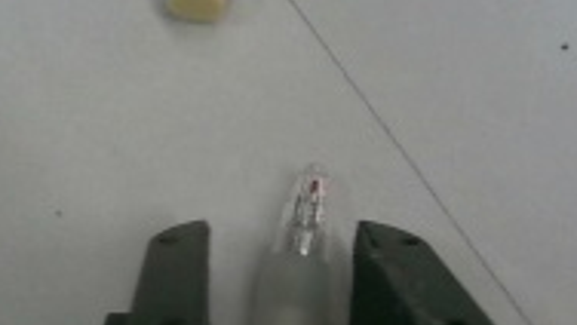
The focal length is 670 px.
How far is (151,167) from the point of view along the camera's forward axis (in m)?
0.12

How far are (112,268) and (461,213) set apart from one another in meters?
0.06

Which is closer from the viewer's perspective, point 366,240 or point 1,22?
point 366,240

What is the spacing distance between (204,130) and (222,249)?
0.85 inches

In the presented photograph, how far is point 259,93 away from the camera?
121mm

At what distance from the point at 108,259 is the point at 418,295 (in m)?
0.06

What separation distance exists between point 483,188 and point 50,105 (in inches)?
3.04

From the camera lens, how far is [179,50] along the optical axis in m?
0.12

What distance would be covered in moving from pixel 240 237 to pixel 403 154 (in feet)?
0.10

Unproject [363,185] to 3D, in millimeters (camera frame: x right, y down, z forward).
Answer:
(13, 4, 118)

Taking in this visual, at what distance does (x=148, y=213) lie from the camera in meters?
0.11

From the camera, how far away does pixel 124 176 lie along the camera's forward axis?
0.12m

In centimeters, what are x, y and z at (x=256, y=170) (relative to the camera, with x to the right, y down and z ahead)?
(-0.6, 0.2, 11.7)

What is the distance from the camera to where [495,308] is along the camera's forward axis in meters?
0.11

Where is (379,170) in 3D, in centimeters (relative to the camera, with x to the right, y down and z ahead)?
(1.5, 0.2, 11.9)

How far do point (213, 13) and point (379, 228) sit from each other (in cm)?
4.8

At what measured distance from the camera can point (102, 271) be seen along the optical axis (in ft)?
0.36

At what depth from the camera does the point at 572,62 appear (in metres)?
0.13

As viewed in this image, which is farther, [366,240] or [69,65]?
[69,65]

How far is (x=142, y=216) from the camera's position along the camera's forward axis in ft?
0.37
